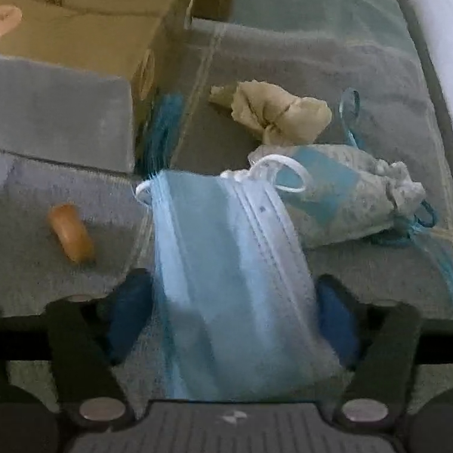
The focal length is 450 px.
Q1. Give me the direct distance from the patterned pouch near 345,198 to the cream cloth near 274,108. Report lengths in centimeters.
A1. 5.5 centimeters

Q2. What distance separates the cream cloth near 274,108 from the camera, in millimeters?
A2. 207 millimeters

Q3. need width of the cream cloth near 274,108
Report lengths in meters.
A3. 0.027 meters

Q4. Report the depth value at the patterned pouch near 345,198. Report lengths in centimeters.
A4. 18.1 centimeters

